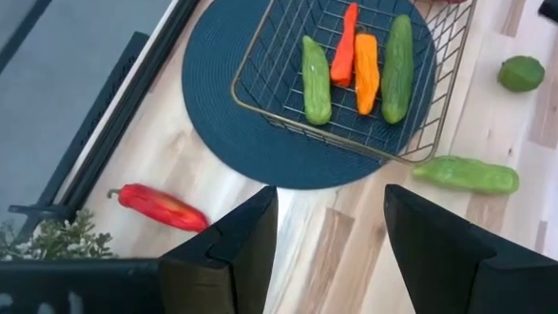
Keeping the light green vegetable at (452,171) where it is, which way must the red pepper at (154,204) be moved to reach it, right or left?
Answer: Right
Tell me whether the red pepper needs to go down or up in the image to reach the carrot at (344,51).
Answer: Up
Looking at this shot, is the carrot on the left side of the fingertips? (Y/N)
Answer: N
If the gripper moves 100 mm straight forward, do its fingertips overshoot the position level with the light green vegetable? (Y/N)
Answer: N
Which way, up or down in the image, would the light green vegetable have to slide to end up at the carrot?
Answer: Up
